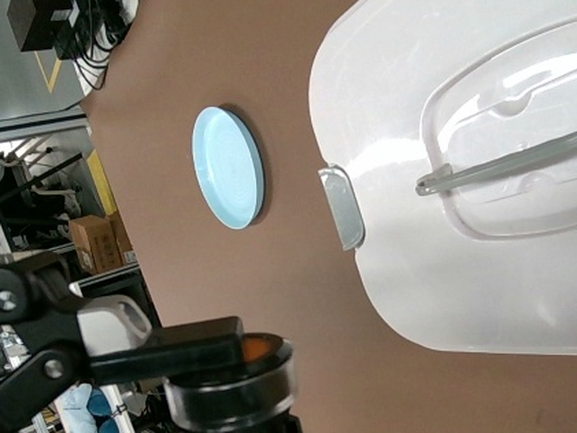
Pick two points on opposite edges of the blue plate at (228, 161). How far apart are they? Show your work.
True size ≈ 18.2 cm
Edges: (209, 107), (248, 224)
Size in the image = √((248 − 209)² + (224 − 107)²) = 123 px
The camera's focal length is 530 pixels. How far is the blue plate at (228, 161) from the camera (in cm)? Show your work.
Depth = focal length × true size ÷ size in the image = 530 × 18.2 ÷ 123 = 78.4 cm
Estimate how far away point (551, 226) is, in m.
0.279
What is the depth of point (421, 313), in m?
0.375
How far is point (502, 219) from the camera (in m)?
0.301
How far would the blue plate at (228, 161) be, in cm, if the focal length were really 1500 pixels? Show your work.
Depth = focal length × true size ÷ size in the image = 1500 × 18.2 ÷ 123 = 222.0 cm
